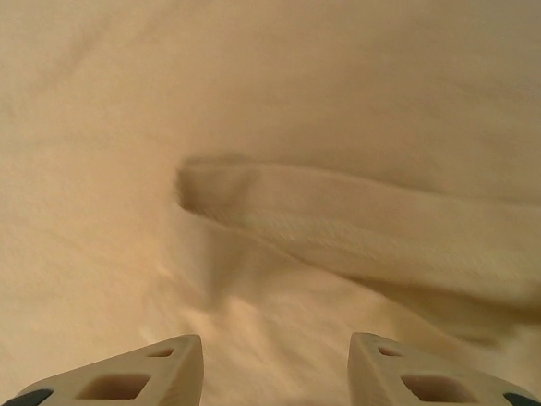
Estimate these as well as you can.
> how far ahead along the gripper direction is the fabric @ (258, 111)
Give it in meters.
0.05 meters
